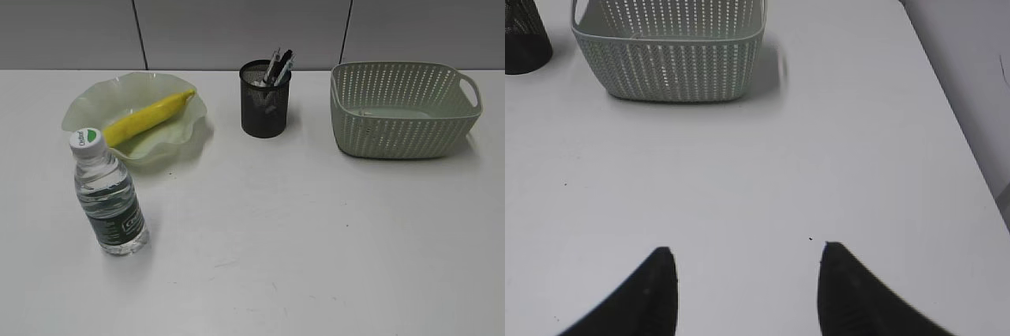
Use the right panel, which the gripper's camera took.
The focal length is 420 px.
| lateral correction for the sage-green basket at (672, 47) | left |
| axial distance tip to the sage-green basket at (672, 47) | 34.2 cm |
